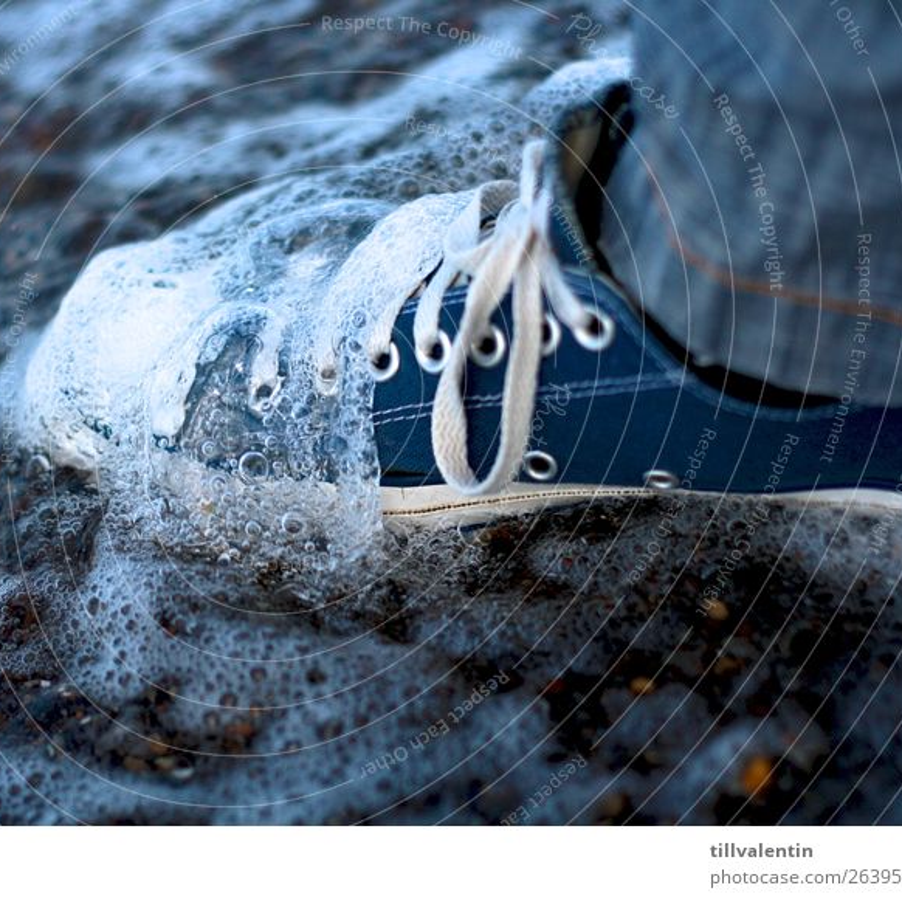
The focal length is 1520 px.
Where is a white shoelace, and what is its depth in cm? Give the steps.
Pixel: (484, 296)
Endpoints: (459, 492), (527, 144)
Size in pixels = sqrt((527 - 459)^2 + (492 - 144)^2) = 355 px
Physical size ≈ 9.5 cm
Depth = focal length * physical size / size in pixels = 1520 * 9.5 / 355 = 40.7 cm
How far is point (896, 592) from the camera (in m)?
0.441
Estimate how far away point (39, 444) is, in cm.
49.9
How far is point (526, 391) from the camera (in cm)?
40.7
